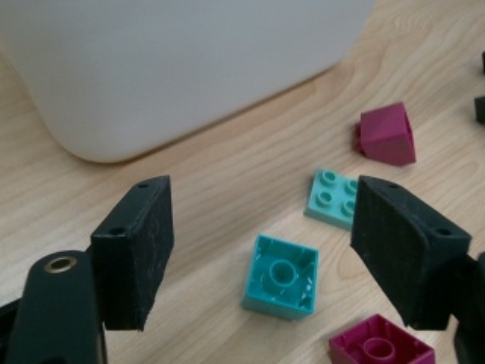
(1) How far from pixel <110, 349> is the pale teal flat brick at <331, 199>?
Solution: about 13.9 cm
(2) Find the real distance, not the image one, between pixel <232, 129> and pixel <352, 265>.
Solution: about 11.7 cm
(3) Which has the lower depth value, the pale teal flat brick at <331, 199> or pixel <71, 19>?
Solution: pixel <71, 19>
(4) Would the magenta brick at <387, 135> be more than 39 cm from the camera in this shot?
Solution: nope
